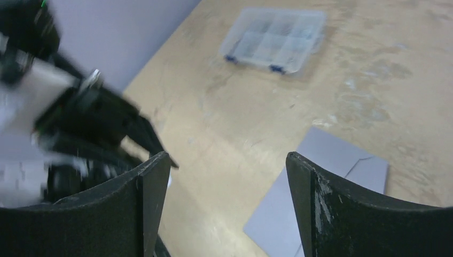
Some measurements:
[request] how far ahead of the gripper tips is the envelope along its axis
[reply] 0.062 metres
[request] The envelope sideways from the fingers: how far?
[reply] right 0.068 metres
